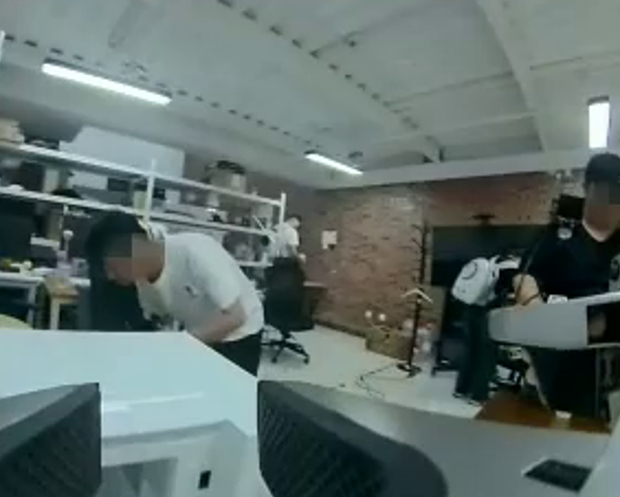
- Depth estimate for point (122,262), please. [inches]
= 38.7
- Pick the nearer of point (253,469) and point (185,293).
= point (253,469)
- Estimate the true distance between point (122,262) and point (185,293). [inches]
= 11.2
- How much larger is the depth of point (183,275) than that of point (150,454)? [inches]
= 36.4
- Compute the norm of the vector from point (253,469) to point (150,454). [inches]
= 3.7
